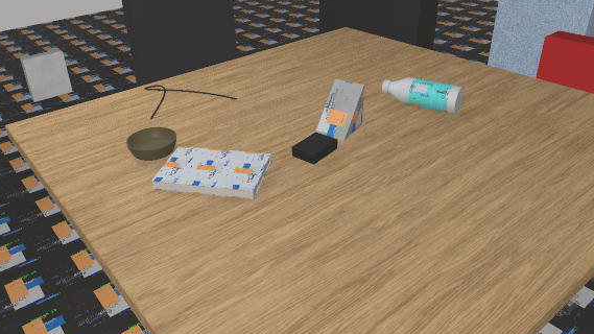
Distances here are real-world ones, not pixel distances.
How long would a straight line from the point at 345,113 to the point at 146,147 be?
0.382 m
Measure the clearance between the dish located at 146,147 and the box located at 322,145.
0.217 m
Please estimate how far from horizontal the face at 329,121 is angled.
47 degrees
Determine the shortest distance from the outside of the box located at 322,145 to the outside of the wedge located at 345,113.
0.029 m
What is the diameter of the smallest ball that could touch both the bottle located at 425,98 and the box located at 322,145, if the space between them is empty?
0.226 m
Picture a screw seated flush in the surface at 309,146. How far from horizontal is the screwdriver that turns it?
89 degrees
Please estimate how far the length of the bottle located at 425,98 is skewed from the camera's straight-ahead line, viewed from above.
57 degrees
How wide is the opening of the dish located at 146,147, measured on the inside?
0.089 m
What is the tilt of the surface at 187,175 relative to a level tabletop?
0 degrees
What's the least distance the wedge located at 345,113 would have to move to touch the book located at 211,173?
0.132 m
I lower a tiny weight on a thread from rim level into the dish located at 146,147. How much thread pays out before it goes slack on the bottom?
0.020 m
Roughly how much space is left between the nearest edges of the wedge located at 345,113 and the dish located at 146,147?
0.266 m
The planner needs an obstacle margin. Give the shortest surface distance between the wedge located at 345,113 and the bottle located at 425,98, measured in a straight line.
0.114 m
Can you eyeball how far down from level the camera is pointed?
32 degrees
